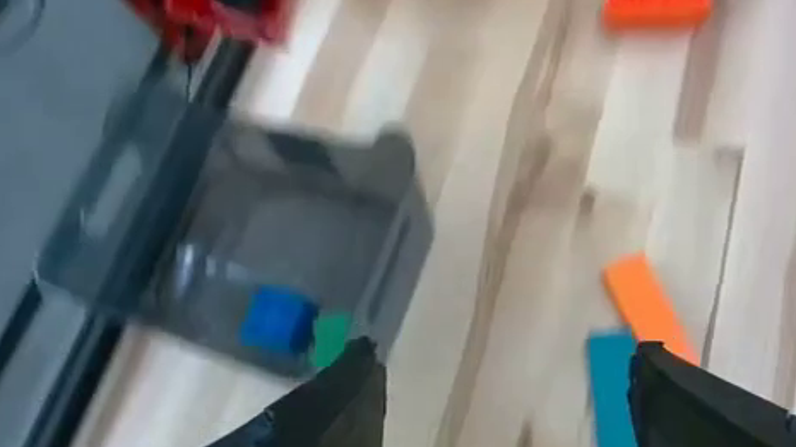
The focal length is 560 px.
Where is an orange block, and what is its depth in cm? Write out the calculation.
Position in the image: (637, 295)
Edge pixels: (630, 327), (670, 305)
Span in pixels = √((670 - 630)² + (327 - 305)²) = 46 px
Real span ≈ 2.4 cm
Distance from the camera = focal length × real span / span in pixels = 560 × 2.4 / 46 = 29.2 cm
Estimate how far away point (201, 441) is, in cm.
33.9
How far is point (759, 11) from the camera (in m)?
0.360
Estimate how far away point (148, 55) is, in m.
1.695
